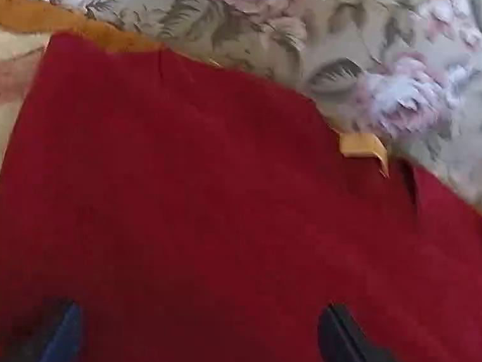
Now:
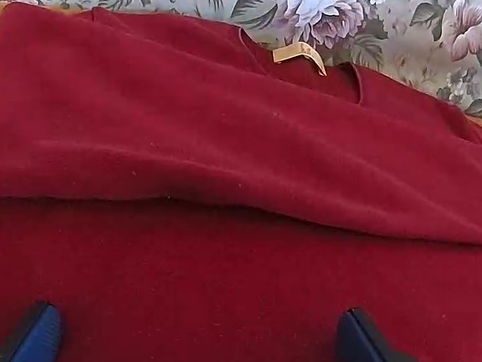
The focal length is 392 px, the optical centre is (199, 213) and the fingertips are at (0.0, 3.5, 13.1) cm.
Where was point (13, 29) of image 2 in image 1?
[65, 78]
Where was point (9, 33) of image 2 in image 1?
[60, 84]
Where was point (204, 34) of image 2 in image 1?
[272, 107]
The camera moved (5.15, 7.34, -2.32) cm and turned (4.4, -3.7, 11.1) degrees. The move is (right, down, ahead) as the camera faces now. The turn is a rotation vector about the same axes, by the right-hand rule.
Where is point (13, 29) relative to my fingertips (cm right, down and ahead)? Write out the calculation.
Match in image 1: (65, 78)
Lens distortion: too large to triangulate
Depth ≈ 18.3 cm
Right of the camera ≈ -10.4 cm
Down from the camera ≈ -10.2 cm
From the fingertips = (right, down, depth) - fingertips = (-10.4, -10.2, 18.3) - (0.0, 3.5, 13.1) = (-10.4, -13.7, 5.2) cm
Between the fingers? no
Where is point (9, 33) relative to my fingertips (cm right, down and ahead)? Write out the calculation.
Match in image 1: (60, 84)
Lens distortion: too large to triangulate
Depth ≈ 18.0 cm
Right of the camera ≈ -10.4 cm
Down from the camera ≈ -9.8 cm
From the fingertips = (right, down, depth) - fingertips = (-10.4, -9.8, 18.0) - (0.0, 3.5, 13.1) = (-10.4, -13.3, 4.9) cm
Between the fingers? no
